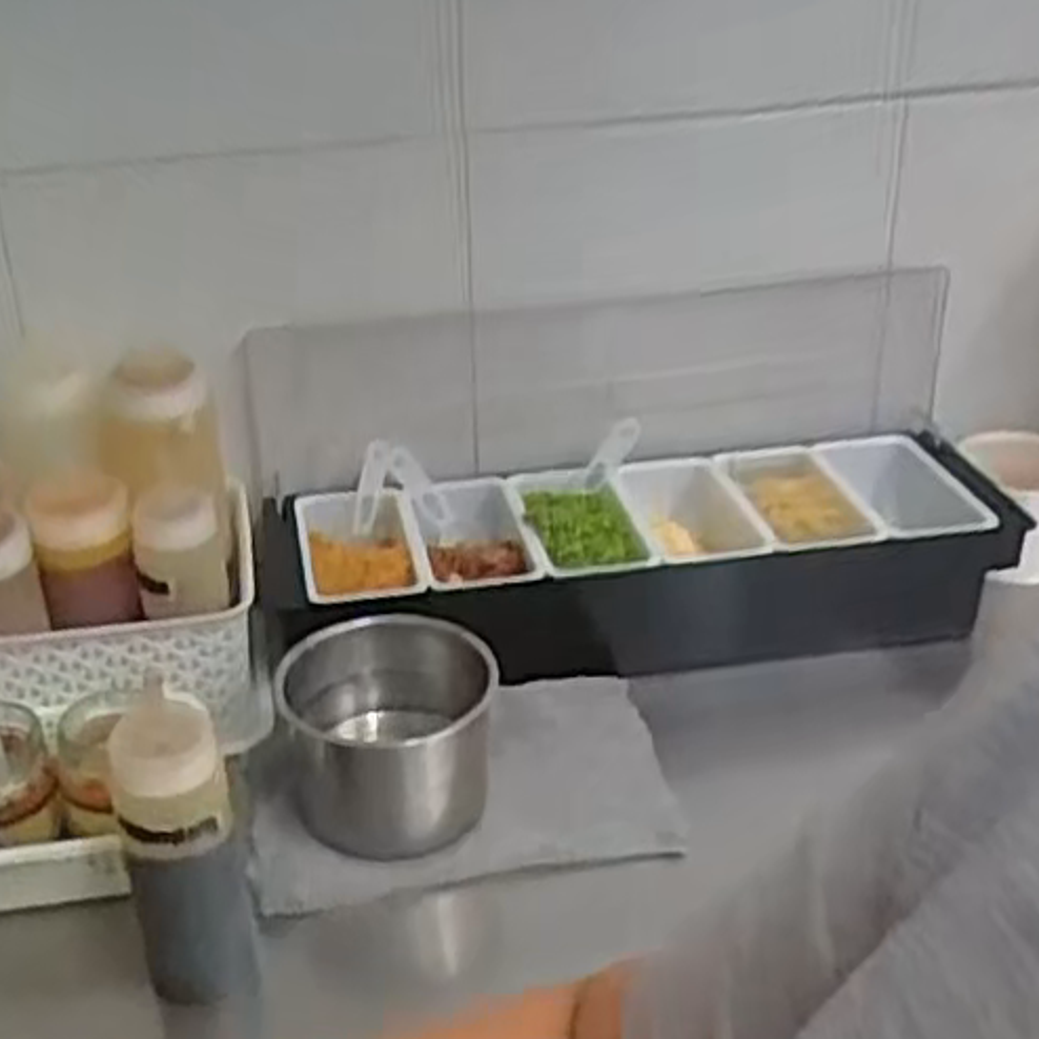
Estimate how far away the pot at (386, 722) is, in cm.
78.9
